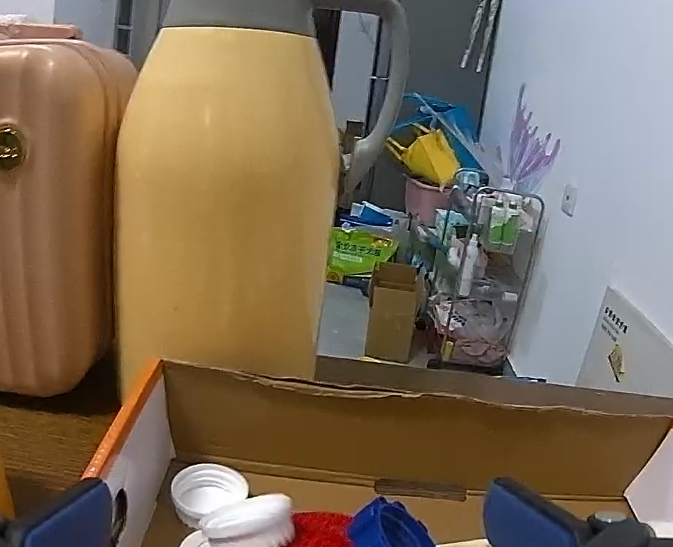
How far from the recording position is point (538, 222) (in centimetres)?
189.0

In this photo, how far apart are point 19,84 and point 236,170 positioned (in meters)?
0.13

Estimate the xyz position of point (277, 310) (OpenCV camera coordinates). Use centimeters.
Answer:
(-3.5, 2.2, 35.2)

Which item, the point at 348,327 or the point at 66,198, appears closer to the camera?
the point at 66,198

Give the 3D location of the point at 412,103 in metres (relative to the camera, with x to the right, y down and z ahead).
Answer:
(0.351, -0.783, 2.603)

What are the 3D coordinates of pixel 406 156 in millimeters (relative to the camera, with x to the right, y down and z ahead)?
(319, -532, 2600)

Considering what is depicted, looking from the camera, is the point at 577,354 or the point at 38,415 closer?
the point at 38,415

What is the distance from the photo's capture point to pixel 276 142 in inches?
12.40

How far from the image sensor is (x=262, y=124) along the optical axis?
0.31m

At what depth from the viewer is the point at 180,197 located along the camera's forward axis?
0.31 meters

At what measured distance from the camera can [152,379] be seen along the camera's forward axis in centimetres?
29.0

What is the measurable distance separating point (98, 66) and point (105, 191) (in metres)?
0.08

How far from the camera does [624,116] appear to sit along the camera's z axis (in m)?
1.40

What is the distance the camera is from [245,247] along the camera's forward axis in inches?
12.83

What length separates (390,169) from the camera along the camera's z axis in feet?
9.54

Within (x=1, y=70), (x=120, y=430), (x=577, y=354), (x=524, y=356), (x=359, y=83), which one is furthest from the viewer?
(x=359, y=83)

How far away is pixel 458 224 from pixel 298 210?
1844 millimetres

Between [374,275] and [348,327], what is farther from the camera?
[348,327]

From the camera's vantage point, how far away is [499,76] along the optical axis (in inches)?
100.81

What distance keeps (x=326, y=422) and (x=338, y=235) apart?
242.5cm

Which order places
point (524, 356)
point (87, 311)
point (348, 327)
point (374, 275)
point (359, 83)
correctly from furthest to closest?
point (359, 83), point (348, 327), point (374, 275), point (524, 356), point (87, 311)

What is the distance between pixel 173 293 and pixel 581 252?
4.912ft

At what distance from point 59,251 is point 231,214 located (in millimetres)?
105
